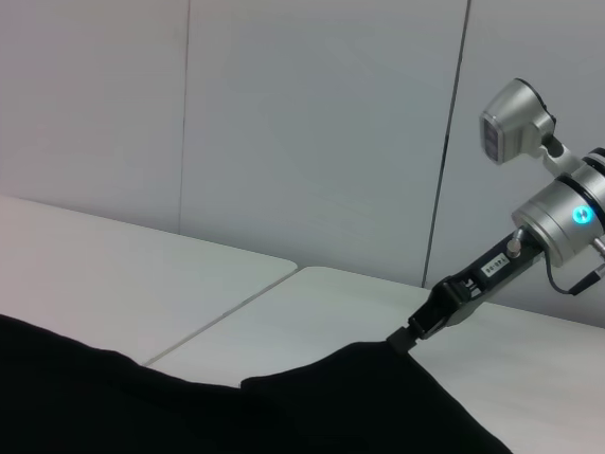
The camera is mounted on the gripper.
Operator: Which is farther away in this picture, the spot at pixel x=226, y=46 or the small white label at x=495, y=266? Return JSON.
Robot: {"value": "spot at pixel x=226, y=46"}
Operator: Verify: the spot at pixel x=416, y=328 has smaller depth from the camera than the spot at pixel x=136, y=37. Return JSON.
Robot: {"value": true}
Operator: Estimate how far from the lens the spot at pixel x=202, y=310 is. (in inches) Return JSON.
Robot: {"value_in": 27.4}
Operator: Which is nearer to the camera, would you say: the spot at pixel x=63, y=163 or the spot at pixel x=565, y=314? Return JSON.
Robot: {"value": "spot at pixel x=565, y=314"}
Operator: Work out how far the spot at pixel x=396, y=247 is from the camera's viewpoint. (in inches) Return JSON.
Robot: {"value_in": 34.4}
